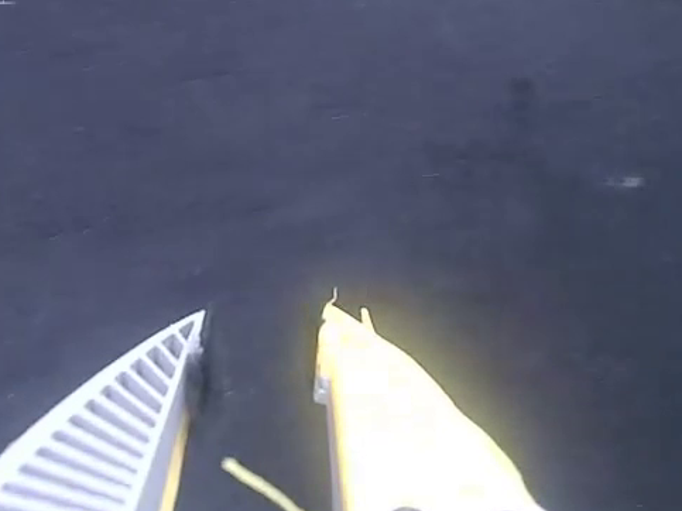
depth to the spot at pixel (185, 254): 22 cm.
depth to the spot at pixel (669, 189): 28 cm.
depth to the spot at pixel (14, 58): 22 cm.
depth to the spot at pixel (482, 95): 27 cm.
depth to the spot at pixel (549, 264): 26 cm.
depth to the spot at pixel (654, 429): 25 cm.
